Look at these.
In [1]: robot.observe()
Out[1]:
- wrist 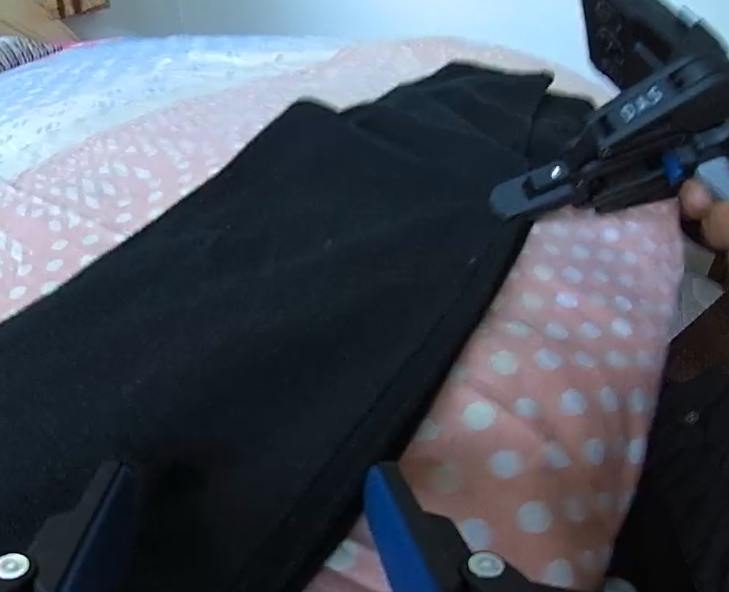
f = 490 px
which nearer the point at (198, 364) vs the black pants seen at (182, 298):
the point at (198, 364)
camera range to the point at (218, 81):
0.55 m
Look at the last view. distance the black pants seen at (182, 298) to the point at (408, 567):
0.15 m
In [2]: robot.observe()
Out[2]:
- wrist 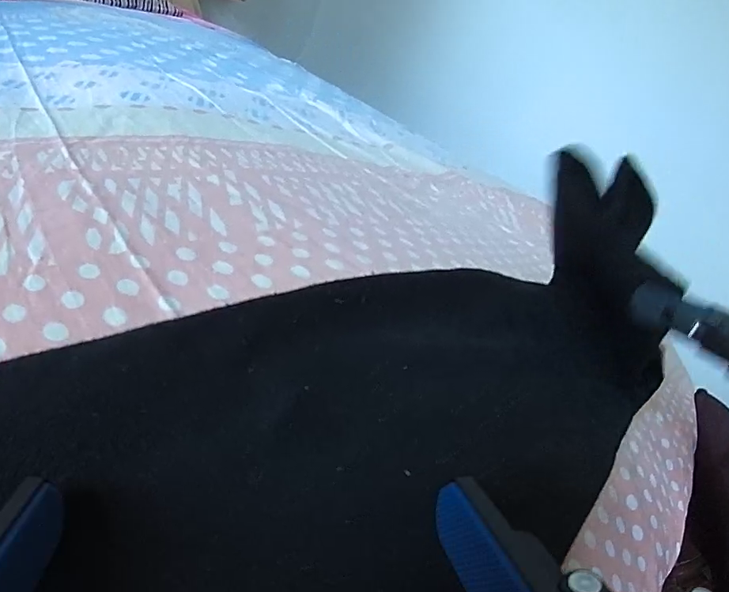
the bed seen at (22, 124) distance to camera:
0.26 m
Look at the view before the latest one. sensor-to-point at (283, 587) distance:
0.11 m
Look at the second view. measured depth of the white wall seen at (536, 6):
1.45 m
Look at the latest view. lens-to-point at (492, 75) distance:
1.61 m
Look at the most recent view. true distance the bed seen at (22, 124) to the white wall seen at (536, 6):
1.75 m
